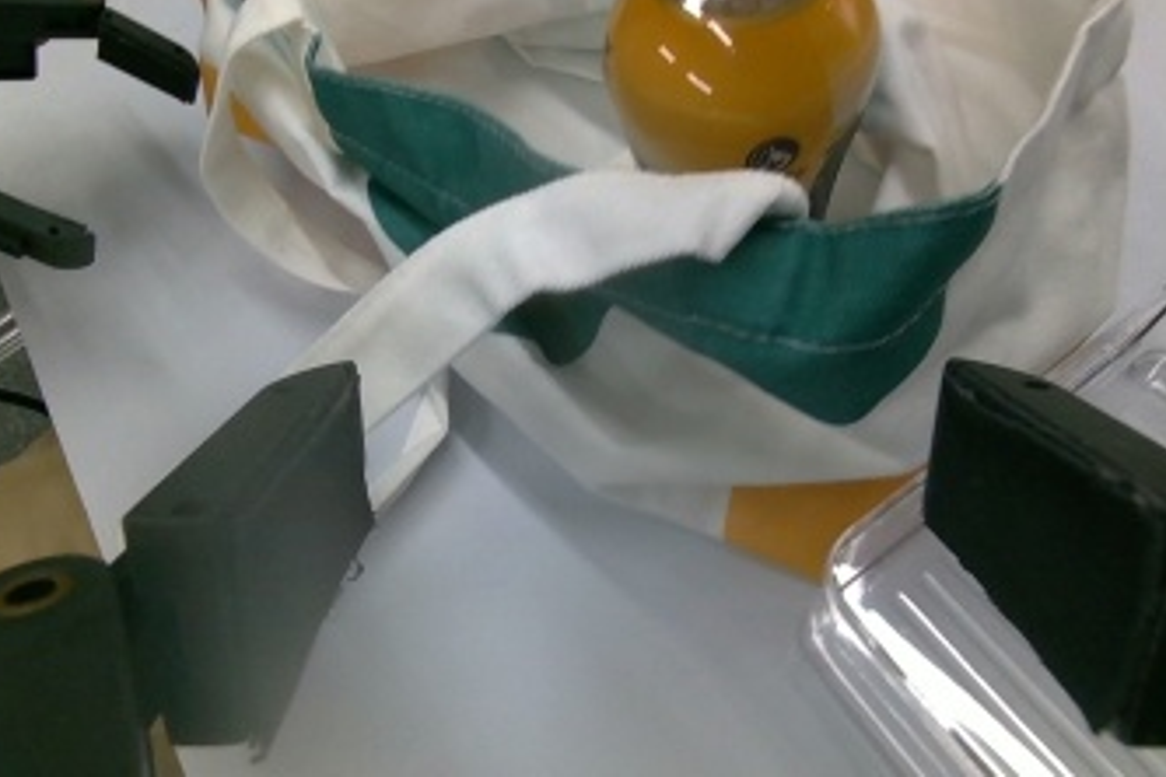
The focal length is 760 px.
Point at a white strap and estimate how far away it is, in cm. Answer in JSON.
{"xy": [537, 267], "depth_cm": 14.2}
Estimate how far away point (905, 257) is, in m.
0.131
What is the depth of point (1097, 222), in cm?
17.0
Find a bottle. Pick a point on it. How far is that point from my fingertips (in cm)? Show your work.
Where the fingertips would meet: pixel (636, 400), depth ≈ 11.2 cm
Bottle: pixel (737, 43), depth ≈ 14.4 cm
Forward = object depth - fingertip depth = 14.4 - 11.2 = 3.2 cm
Right of the fingertips ≈ 2.2 cm
Down from the fingertips ≈ -6.6 cm
Total distance = sqrt(forward^2 + right^2 + down^2) = sqrt(3.2^2 + 2.2^2 + (-6.6)^2) = 7.7 cm
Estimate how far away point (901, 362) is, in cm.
14.4
